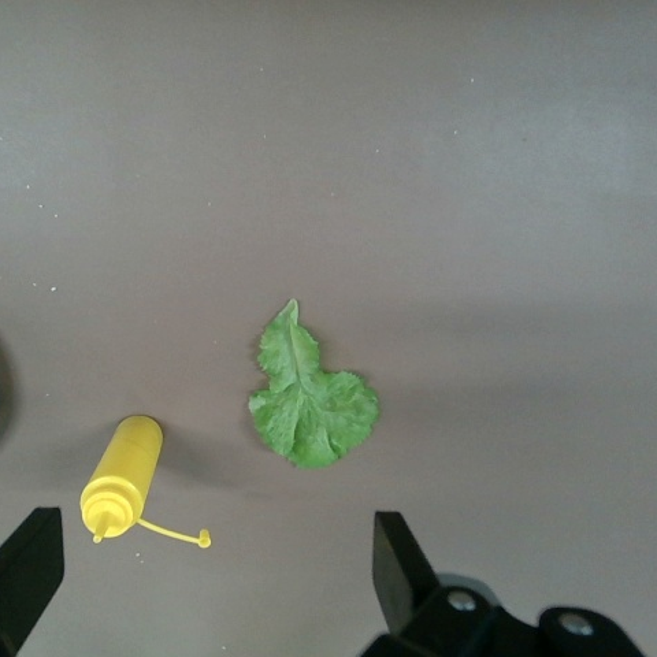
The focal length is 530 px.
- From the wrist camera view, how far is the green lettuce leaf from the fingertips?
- Around 14.5 inches.
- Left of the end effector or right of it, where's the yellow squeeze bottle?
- Left.
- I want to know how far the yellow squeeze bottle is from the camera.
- Around 15.0 inches.
